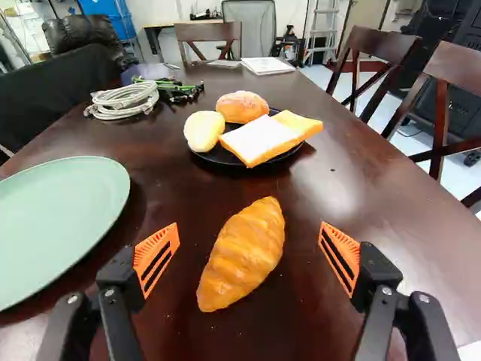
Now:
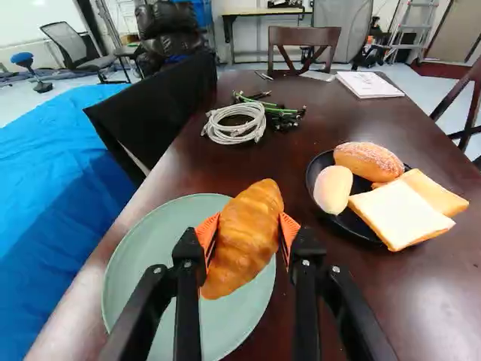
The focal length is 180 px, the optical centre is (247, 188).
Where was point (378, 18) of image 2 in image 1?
[292, 26]
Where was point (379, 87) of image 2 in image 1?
[275, 66]
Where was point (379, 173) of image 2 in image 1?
[246, 112]
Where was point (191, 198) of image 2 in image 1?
[48, 165]
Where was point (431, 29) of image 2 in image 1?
[337, 32]
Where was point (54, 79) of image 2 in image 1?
out of view
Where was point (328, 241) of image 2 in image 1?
[198, 176]
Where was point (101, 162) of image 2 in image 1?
out of view
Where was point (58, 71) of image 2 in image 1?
out of view
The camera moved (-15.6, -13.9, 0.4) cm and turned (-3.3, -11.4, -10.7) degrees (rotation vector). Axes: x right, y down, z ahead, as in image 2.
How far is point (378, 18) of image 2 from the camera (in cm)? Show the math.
Same point in image 1: (292, 26)
Lens distortion: too large to triangulate
Depth ≈ 307.8 cm
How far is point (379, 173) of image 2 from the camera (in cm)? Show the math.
Same point in image 1: (246, 112)
Lens distortion: small
Without the rotation = (246, 112) rotated by (3.3, 11.4, 10.7) degrees = (299, 102)
Shift in x = 299 − 379 = -80 px
Pixels from centre = 299 − 247 = 52 px
Depth = (focal length × move right − pixels from centre × move ahead) ÷ shift = (180 × (-15.6) − 52 × 0.4) ÷ (-80) = (-2808 − 20.8) ÷ (-80) = -2828.8 ÷ (-80) = 35.4 cm
